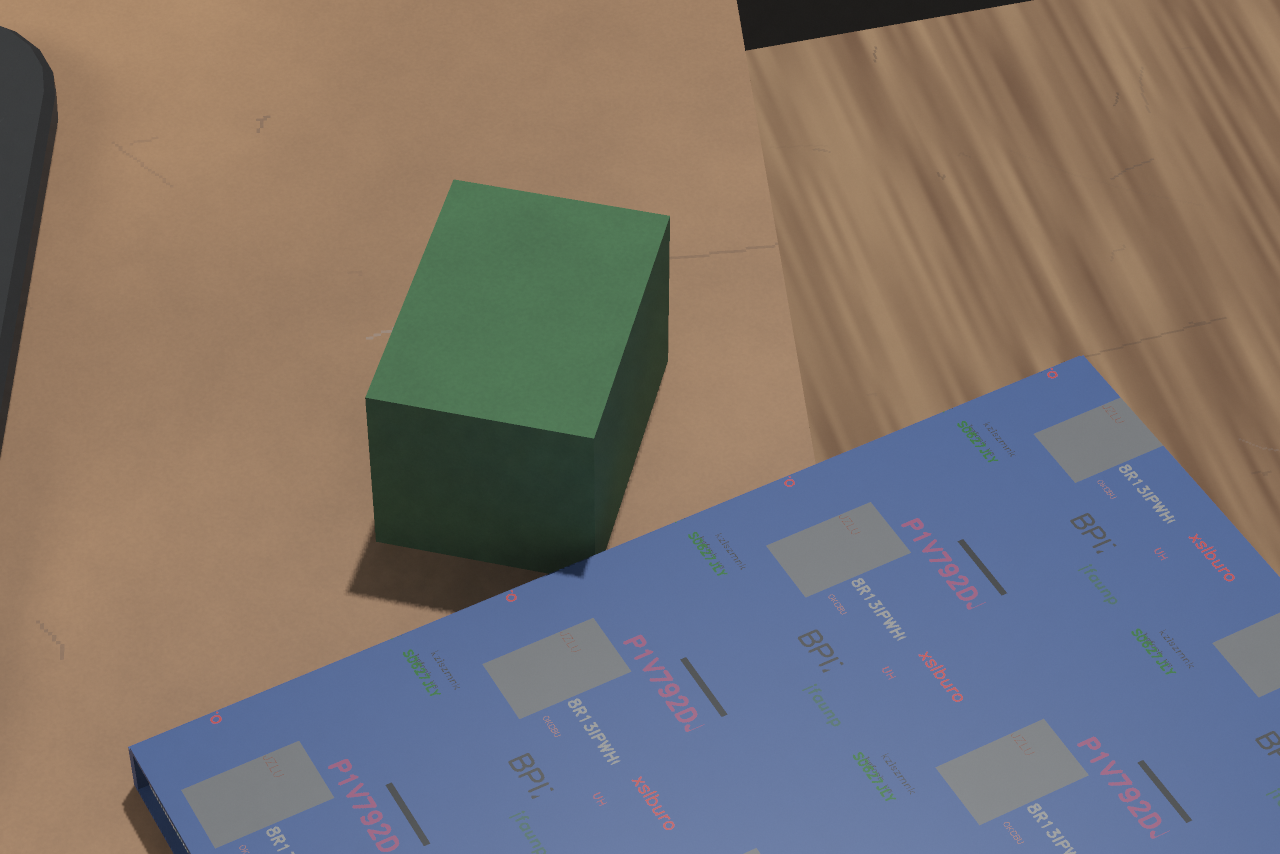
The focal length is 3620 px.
Point (1144, 437) appears at a camera distance of 66.9 cm.
From the lens, point (601, 476) is about 64.7 cm away.
A straight line from point (636, 597) to the block at (519, 378) would be 4.4 cm long.
In this image, the depth of the block at (519, 378) is roughly 64.2 cm.
Point (797, 411) appears at a camera distance of 69.0 cm.
Point (601, 476) lies at a distance from point (1144, 437) of about 10.3 cm.
In camera coordinates, point (1274, 721) has a depth of 62.4 cm.
Point (351, 736) lies at roughly 62.1 cm from the camera.
